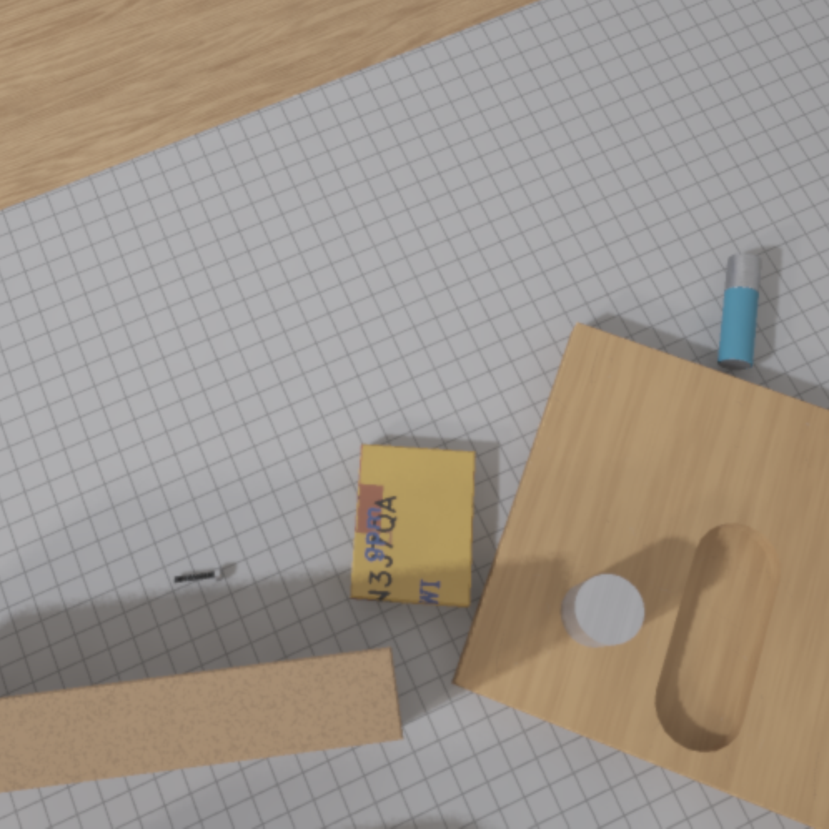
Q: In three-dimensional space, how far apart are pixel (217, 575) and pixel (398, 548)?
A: ~7 centimeters.
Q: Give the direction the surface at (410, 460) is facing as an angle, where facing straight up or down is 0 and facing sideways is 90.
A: ~0°.
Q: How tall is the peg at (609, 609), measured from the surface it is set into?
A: ~3 centimeters.
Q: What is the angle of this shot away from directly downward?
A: ~15°.
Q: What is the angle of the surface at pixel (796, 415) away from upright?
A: ~90°.
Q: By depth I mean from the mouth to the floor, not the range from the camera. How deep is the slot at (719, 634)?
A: ~1 centimeter.
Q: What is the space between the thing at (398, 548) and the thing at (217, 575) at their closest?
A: ~5 centimeters.
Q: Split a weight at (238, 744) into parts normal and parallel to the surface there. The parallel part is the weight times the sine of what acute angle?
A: ~0°.
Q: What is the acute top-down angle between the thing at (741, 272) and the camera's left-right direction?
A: ~80°.
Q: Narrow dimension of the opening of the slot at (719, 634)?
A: ~3 centimeters.
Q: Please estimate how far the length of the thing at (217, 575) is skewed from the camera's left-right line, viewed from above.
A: ~8°.
